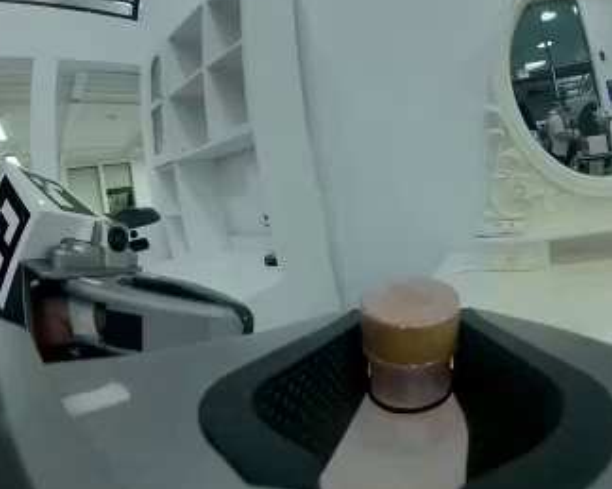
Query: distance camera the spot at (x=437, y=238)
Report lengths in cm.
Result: Around 84.0 centimeters
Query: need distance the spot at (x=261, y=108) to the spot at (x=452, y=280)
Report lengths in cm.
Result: Around 79.9 centimeters
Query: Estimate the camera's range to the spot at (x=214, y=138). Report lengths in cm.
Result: Around 114.3 centimeters
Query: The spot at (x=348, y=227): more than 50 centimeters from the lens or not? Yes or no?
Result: Yes
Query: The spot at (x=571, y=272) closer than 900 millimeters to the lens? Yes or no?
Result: Yes
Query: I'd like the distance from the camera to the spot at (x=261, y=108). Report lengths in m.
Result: Around 0.929 meters
